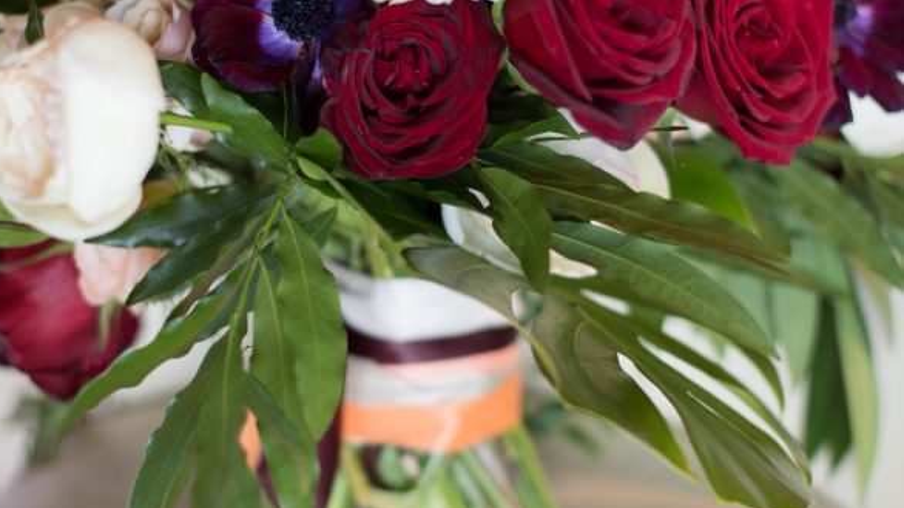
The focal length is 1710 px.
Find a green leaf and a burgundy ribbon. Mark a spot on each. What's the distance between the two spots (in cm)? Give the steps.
Green leaf: at (630, 206), depth ≈ 48.0 cm
Burgundy ribbon: at (428, 346), depth ≈ 61.3 cm
Difference in the image plane ≈ 7.5 cm
Depth difference = 61.3 − 48.0 = 13.3 cm
Distance = √(difference in the image plane² + depth difference²) = √(7.5² + 13.3²) = 15.3 cm
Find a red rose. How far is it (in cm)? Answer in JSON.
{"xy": [600, 25], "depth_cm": 44.7}
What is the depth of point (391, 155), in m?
0.46
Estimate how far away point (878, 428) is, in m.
0.67
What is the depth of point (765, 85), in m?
0.49
